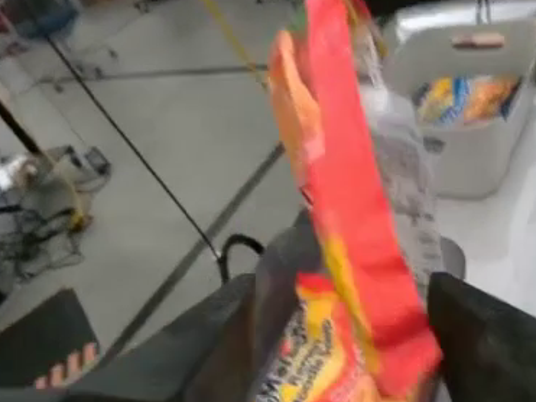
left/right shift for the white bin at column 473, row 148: 126 mm right
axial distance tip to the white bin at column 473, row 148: 283 mm
